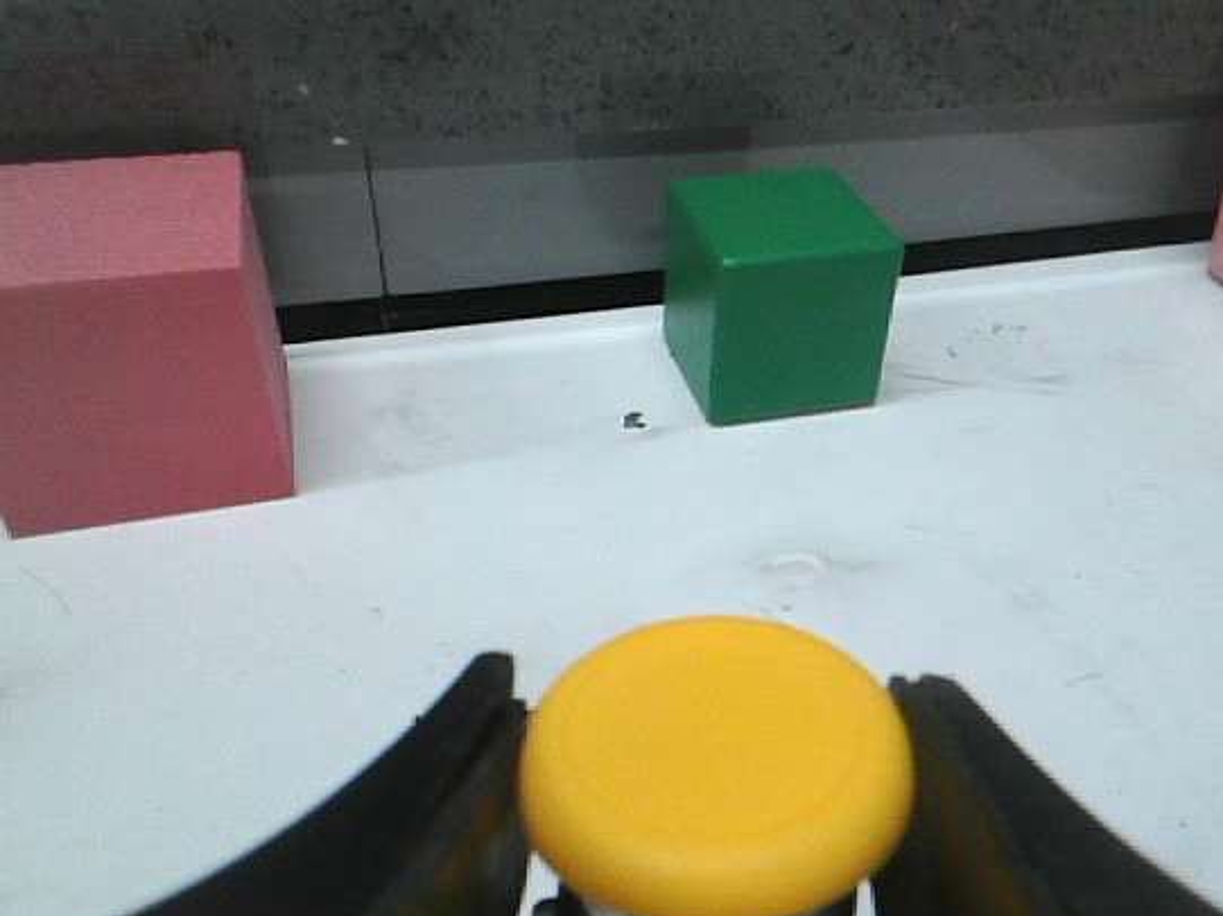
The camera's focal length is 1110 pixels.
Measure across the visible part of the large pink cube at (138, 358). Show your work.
True size ≈ 8.1 cm
Endpoints: (125, 159), (149, 516)
Apparent size = √((149 - 125)² + (516 - 159)²) = 358 px
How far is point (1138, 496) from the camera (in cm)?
27.9
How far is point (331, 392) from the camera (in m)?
0.292
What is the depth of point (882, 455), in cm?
28.6
